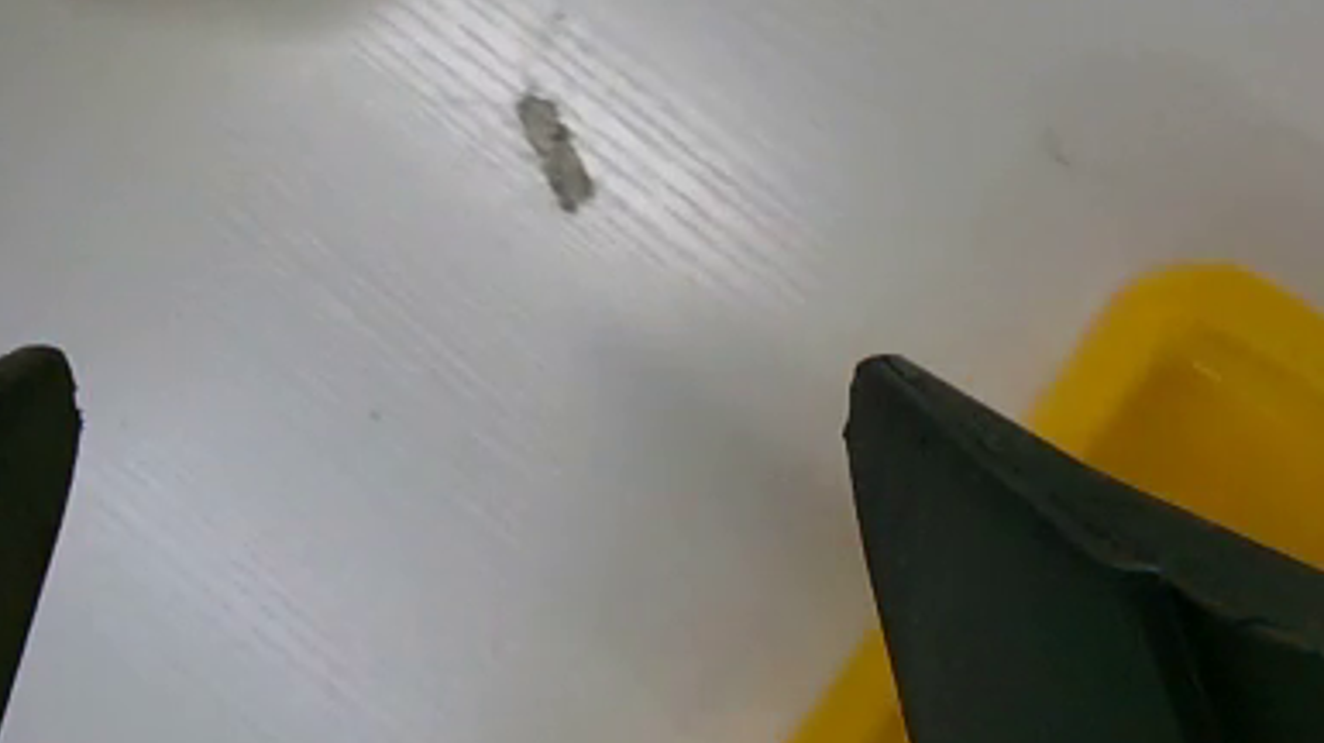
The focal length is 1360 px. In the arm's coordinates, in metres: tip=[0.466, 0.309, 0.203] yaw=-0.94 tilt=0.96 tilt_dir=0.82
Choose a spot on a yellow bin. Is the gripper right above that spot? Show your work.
Yellow bin: pixel (1277, 442)
Where the gripper would land: (689, 337)
Error right in the image ≈ 0.126 m
Error up in the image ≈ -0.021 m
Image right, in the arm's axes = (cos(yaw), sin(yaw)) = (cos(-0.94), sin(-0.94)) = (0.590, -0.808)
Image up, in the arm's axes = (-sin(yaw), cos(yaw)) = (0.808, 0.590)
Move = error right · image right + error up · image up = 0.126 · (0.590, -0.808) + (-0.021) · (0.808, 0.590) = (0.057, -0.114) m
Goal = tip + move = (0.466, 0.309) + (0.057, -0.114) = (0.523, 0.195) m
Distance to move = √(0.057² + (-0.114)²) = 0.127 m
Lined up (within 0.02 m)? 0.127 ≥ 0.02, so no
